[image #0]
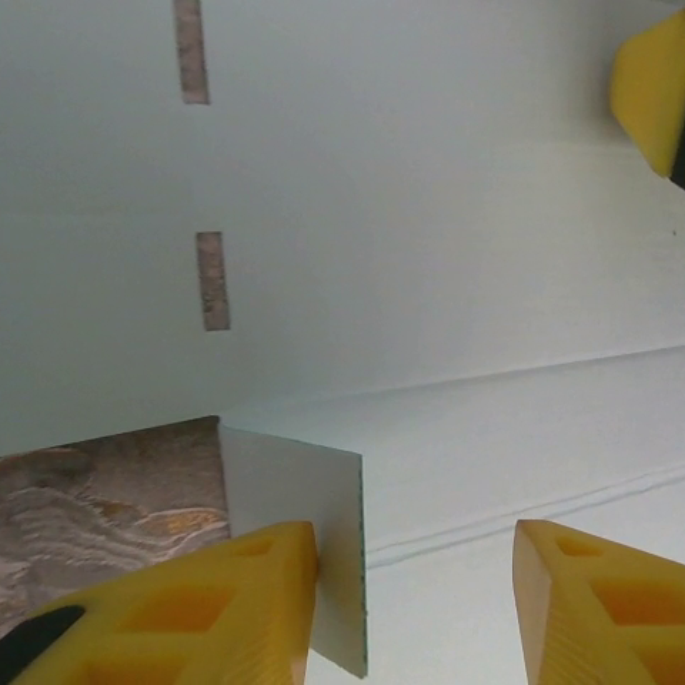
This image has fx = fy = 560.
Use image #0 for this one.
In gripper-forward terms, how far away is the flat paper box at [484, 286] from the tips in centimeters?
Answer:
6.7
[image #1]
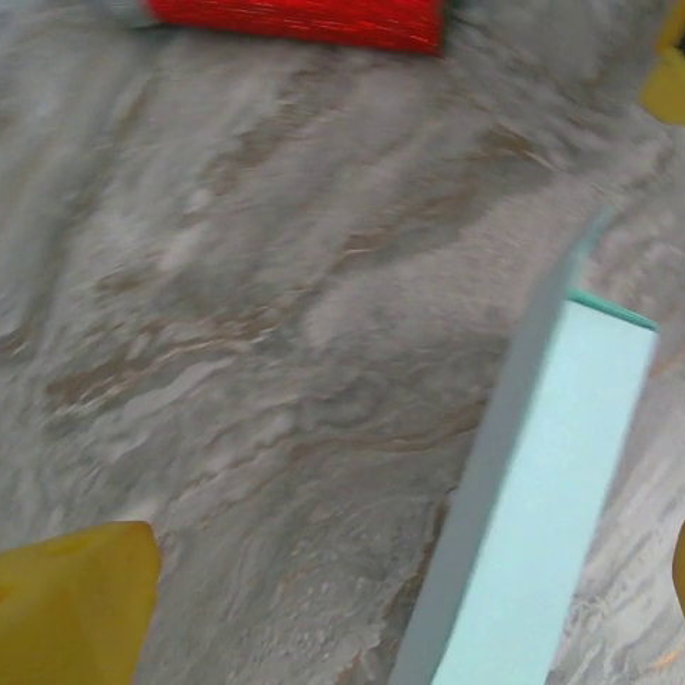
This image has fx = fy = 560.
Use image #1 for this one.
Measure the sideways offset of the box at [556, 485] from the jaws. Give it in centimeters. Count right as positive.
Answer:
4.4
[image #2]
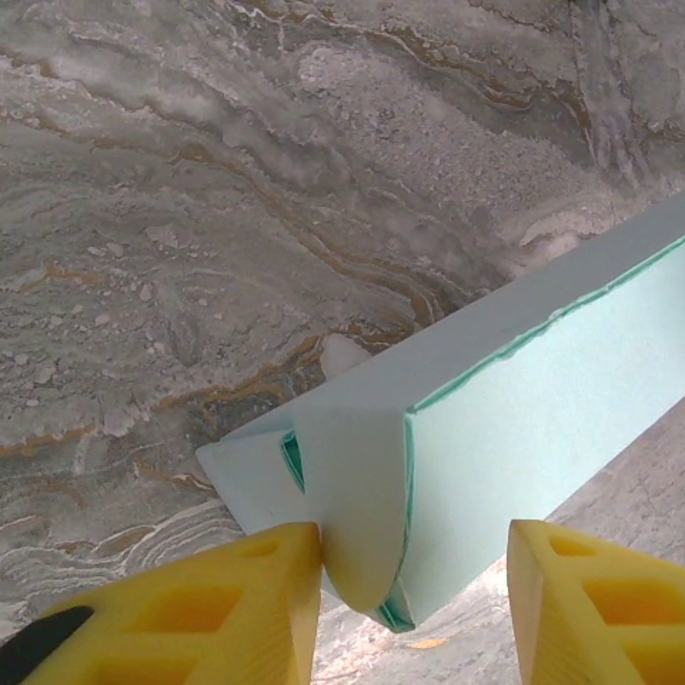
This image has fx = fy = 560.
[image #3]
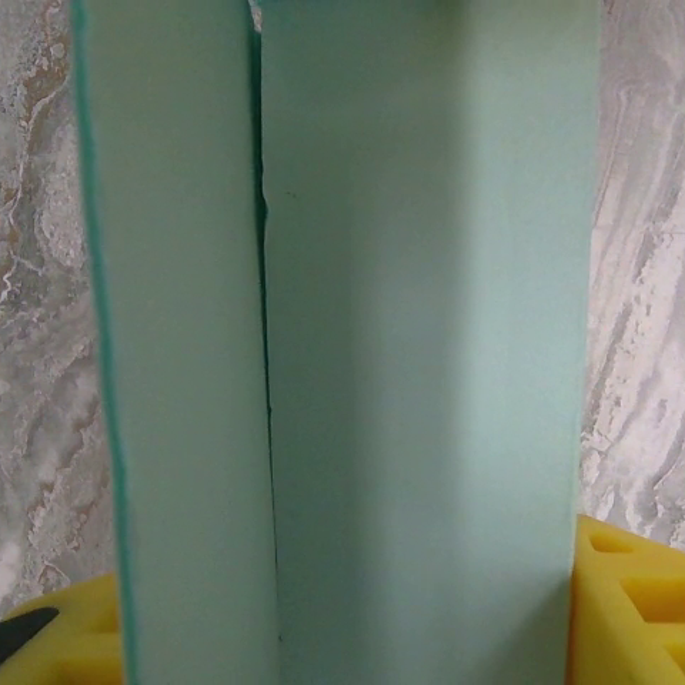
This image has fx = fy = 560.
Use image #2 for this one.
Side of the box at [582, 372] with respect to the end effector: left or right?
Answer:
right
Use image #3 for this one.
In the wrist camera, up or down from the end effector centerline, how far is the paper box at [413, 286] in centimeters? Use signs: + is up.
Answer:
5.0
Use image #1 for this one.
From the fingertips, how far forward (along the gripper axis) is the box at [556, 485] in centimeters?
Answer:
6.8
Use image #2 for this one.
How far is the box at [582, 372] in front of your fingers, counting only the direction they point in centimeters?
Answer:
3.7
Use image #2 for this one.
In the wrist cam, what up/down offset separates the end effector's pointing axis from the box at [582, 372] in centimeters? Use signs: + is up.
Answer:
1.5
